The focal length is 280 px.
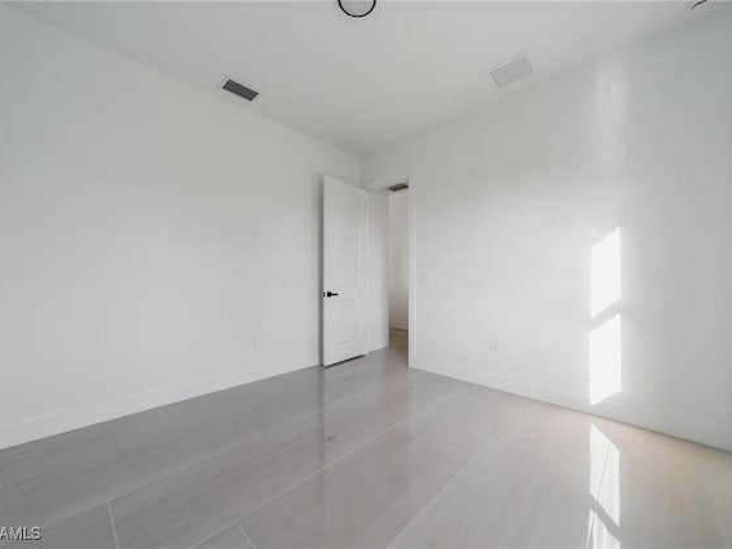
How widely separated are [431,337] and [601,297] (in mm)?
1688

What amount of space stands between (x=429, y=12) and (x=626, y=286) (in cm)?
250

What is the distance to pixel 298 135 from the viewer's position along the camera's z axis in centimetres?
349

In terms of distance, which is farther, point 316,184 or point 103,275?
point 316,184

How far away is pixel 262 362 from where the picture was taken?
10.3 feet

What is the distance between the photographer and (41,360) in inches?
77.8

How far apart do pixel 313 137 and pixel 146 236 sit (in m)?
2.28

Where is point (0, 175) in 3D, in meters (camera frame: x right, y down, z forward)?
(-2.44, -0.66, 1.84)

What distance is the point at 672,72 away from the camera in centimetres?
205

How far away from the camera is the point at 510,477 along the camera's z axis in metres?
1.60

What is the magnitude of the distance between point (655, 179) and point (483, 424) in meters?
2.25

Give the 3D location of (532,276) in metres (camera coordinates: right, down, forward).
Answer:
(1.59, 0.02, 2.69)

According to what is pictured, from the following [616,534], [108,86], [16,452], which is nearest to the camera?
[616,534]

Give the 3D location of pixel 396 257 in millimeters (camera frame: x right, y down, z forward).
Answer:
(667, -400, 6313)

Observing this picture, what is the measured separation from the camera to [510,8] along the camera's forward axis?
1894 mm

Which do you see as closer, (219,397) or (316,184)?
(219,397)

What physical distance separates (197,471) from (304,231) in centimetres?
259

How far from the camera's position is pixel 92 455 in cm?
178

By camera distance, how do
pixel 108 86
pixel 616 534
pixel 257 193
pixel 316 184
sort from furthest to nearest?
pixel 316 184
pixel 257 193
pixel 108 86
pixel 616 534

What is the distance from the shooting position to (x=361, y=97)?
2.85 meters

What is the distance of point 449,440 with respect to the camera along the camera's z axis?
6.43 feet

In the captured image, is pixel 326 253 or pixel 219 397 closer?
pixel 219 397

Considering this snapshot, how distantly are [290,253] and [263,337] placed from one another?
1.04 metres
